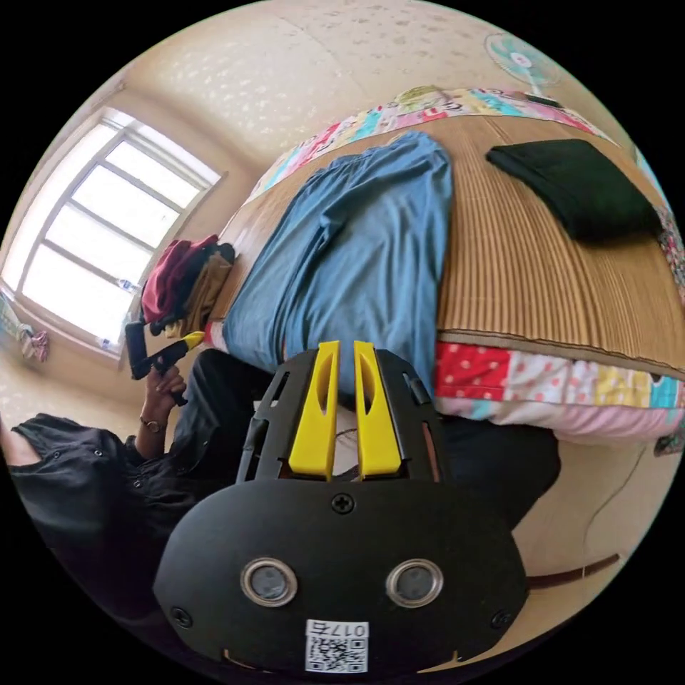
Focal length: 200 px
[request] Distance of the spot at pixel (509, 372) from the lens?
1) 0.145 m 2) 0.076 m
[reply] 1
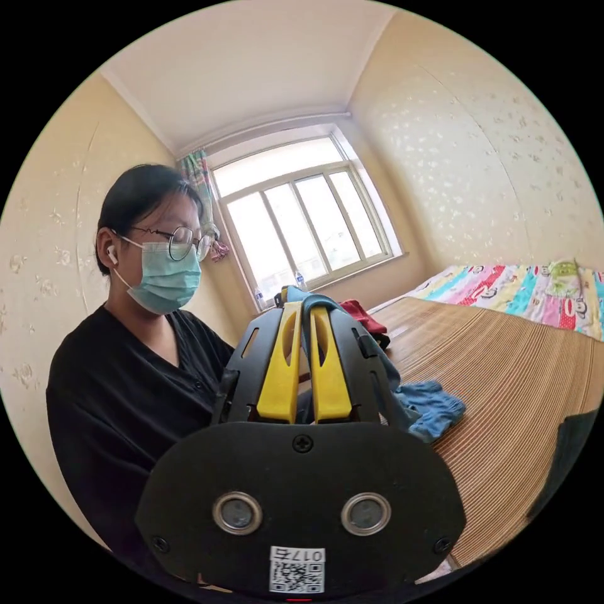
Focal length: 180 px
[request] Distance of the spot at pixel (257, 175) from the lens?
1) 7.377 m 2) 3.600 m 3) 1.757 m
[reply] 3
